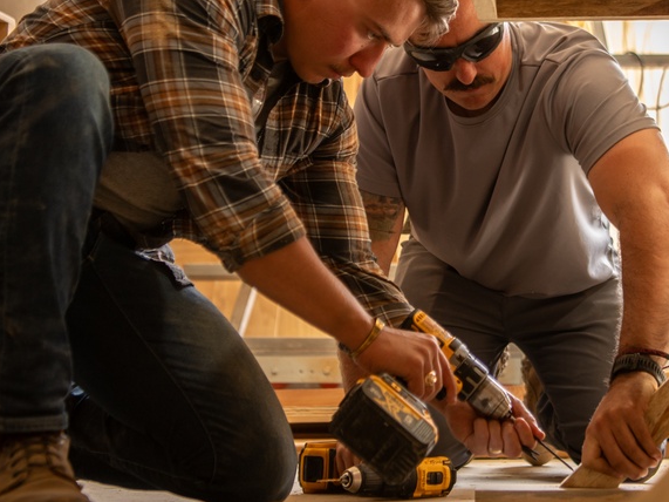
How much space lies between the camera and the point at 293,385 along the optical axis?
523 cm

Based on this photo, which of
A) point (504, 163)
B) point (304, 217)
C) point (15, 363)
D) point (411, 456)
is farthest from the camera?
point (504, 163)

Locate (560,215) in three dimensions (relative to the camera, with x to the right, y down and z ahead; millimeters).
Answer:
(642, -101, 2860)

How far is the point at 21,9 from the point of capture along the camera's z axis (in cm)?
379

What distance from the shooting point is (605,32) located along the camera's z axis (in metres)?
5.84

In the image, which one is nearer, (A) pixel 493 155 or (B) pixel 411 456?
(B) pixel 411 456

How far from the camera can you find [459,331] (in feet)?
9.87

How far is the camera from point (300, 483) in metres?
2.47

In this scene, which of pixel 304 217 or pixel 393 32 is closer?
pixel 393 32

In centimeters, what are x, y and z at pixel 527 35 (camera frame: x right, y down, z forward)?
(54, -61, 282)

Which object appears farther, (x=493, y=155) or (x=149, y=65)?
(x=493, y=155)

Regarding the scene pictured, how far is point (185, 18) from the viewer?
161 cm

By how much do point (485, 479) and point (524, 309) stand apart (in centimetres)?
52

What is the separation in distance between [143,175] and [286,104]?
356 millimetres

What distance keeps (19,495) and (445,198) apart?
71.7 inches

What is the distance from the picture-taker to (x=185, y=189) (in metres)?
1.57

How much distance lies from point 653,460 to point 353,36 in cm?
94

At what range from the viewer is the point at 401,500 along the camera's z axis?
7.19 feet

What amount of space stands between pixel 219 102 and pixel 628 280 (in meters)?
1.06

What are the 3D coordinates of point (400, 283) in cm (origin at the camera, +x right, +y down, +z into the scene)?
(20, 10, 314)

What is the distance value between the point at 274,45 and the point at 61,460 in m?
0.87

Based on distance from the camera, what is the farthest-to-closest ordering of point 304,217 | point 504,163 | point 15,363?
point 504,163, point 304,217, point 15,363

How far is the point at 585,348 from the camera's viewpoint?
2.97 metres
